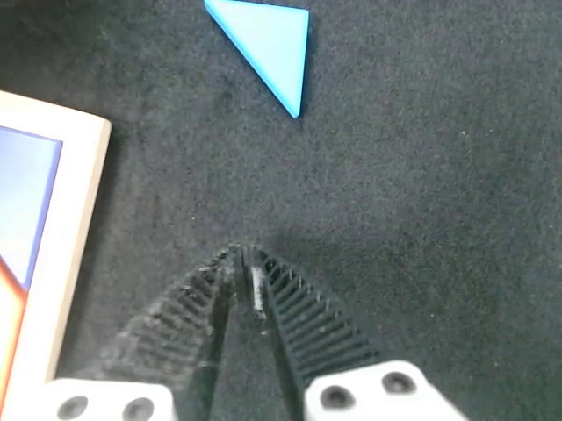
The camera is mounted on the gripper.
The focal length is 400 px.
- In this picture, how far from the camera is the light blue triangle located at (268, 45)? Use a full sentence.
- Looking through the camera, the light blue triangle located at (268, 45) is about 0.134 metres away.
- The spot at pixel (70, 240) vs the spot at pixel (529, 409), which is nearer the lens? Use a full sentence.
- In this photo, of the spot at pixel (70, 240) and the spot at pixel (529, 409), the one closer to the camera is the spot at pixel (70, 240).
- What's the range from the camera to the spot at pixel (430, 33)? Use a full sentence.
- The camera is separated from the spot at pixel (430, 33) by 0.147 metres.
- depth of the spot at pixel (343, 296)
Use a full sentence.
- From the lens, the spot at pixel (343, 296) is about 0.145 metres away.
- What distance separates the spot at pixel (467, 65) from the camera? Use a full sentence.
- From the lens, the spot at pixel (467, 65) is about 0.148 metres away.
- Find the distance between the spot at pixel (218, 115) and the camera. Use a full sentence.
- Along the camera's viewing axis, the spot at pixel (218, 115) is 0.139 metres out.
